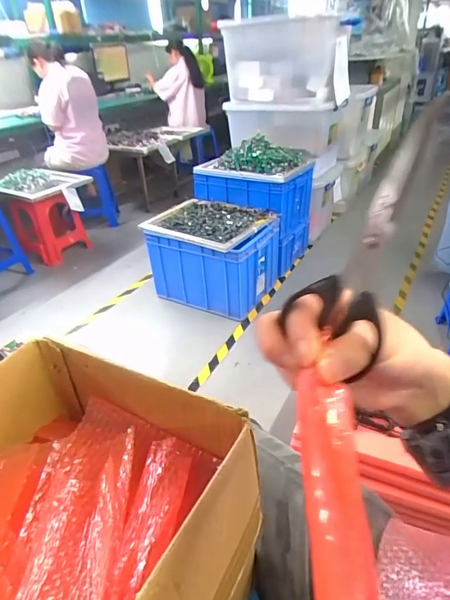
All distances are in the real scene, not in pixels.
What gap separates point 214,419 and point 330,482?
180mm

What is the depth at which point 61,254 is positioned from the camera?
2325mm

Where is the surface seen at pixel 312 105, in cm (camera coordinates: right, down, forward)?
(43.4, -96.5, 193.6)

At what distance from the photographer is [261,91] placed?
2.110 meters

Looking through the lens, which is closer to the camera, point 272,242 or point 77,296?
point 272,242

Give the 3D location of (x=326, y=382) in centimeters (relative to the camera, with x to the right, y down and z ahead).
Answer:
(5.5, 4.5, 21.2)

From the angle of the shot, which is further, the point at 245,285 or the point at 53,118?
the point at 53,118

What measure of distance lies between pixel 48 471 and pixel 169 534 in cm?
15.1

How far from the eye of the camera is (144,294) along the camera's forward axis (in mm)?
1978

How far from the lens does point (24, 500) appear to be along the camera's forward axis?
1.279 feet

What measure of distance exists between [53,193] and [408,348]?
221.8cm

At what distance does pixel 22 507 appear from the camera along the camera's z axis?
0.383 m

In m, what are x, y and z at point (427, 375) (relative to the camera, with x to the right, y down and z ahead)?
(0.140, 0.052, 0.270)

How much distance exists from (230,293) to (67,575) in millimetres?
1449

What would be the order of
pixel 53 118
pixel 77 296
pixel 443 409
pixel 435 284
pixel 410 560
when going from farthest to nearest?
pixel 53 118, pixel 77 296, pixel 435 284, pixel 410 560, pixel 443 409

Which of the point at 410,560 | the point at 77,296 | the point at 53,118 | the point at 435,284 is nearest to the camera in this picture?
the point at 410,560

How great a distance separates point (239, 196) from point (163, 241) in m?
0.445

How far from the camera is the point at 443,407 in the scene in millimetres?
293

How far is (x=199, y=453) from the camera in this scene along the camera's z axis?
0.420 m

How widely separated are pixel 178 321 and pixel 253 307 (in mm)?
359

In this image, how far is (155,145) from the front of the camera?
8.762ft

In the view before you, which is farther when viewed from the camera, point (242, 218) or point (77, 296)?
point (77, 296)

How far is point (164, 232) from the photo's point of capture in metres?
1.709
